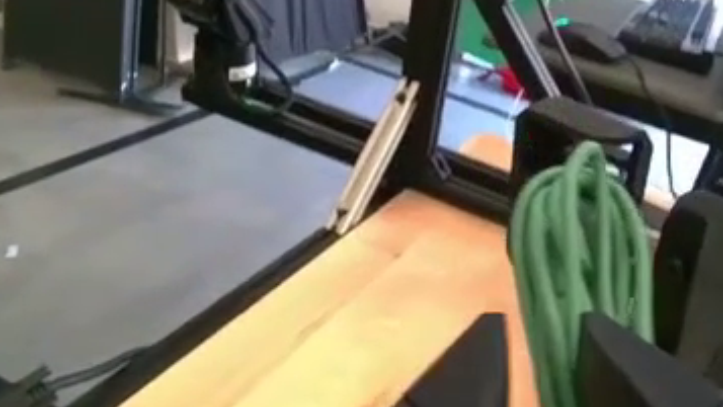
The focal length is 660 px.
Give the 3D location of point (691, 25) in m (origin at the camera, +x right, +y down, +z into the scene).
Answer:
(0.560, -0.307, 1.045)

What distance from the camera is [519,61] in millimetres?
556

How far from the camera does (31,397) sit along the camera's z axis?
0.370 metres

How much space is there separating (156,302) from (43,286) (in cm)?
29.1

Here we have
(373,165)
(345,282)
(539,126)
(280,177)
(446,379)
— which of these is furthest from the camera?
(280,177)

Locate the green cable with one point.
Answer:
(582, 266)

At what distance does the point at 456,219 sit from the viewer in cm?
62.8

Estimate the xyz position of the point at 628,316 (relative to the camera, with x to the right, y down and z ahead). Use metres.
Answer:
(0.050, 0.021, 0.116)

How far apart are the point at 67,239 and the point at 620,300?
84.47 inches

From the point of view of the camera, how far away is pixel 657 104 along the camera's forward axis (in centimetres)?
84.9

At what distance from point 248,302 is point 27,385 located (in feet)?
0.520

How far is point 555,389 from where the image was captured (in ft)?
0.333

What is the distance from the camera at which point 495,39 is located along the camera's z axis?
0.563m

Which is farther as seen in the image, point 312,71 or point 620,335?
point 312,71

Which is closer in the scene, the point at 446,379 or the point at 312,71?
the point at 446,379

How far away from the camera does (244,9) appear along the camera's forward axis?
2.346 ft

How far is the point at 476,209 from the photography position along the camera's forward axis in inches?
25.08

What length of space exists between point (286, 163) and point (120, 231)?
0.690 meters
